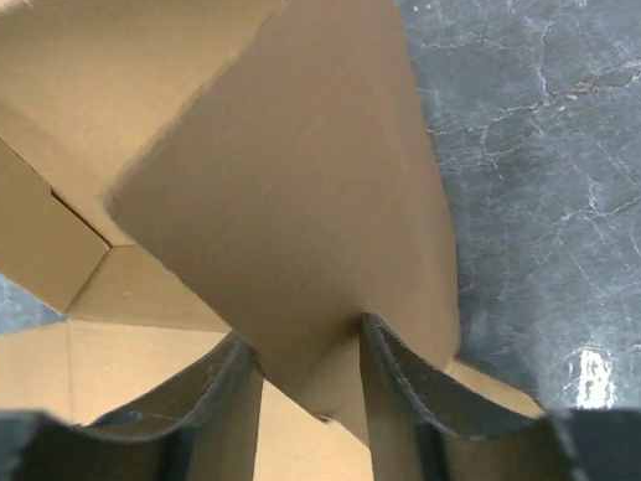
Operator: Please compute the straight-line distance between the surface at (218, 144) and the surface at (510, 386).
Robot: 20.6 centimetres
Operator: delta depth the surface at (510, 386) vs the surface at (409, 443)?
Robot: 16.6 centimetres
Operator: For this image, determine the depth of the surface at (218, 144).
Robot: 9.1 centimetres
